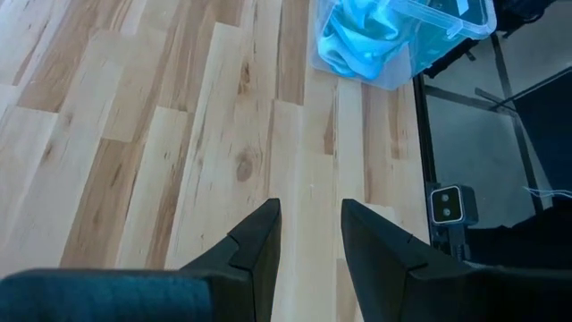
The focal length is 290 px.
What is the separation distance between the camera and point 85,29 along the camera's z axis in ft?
1.095

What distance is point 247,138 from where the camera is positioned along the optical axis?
0.349 m

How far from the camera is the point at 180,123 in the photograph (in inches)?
13.01

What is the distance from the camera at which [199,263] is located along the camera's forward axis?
2.38 inches

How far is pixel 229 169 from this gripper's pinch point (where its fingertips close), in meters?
0.234

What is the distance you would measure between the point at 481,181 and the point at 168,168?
6.231 ft

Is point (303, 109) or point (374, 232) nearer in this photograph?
point (374, 232)

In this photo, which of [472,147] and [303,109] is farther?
[472,147]

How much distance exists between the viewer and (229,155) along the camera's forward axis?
1.100ft

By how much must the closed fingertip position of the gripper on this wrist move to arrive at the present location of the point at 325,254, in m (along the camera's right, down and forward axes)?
(0.033, 0.084, 0.221)

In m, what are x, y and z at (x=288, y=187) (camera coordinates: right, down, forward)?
(0.000, 0.028, 0.344)

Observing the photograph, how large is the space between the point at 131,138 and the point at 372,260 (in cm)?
30.5

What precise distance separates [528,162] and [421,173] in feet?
6.702

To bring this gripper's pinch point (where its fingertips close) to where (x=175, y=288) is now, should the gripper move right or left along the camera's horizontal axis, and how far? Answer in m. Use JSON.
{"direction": "left", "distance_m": 0.023}

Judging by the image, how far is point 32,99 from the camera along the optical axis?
29.3cm

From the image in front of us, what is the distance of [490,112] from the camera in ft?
6.396

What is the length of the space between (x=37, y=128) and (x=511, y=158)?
231.7cm

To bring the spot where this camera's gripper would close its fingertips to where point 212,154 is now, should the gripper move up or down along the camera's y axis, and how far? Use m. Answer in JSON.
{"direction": "up", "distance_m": 0.030}

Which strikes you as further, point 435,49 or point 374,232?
point 435,49

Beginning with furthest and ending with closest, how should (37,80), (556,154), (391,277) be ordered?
(556,154) → (37,80) → (391,277)

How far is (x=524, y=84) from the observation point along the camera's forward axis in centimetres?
210.4

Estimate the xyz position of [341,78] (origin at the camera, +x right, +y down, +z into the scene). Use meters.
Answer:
(0.079, -0.126, 0.424)

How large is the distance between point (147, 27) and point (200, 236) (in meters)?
0.267

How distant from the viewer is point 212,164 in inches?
12.84

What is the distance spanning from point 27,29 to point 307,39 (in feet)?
1.106

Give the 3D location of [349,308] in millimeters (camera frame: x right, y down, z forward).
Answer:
(68, 159, 318)

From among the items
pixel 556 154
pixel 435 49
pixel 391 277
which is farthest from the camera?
pixel 556 154
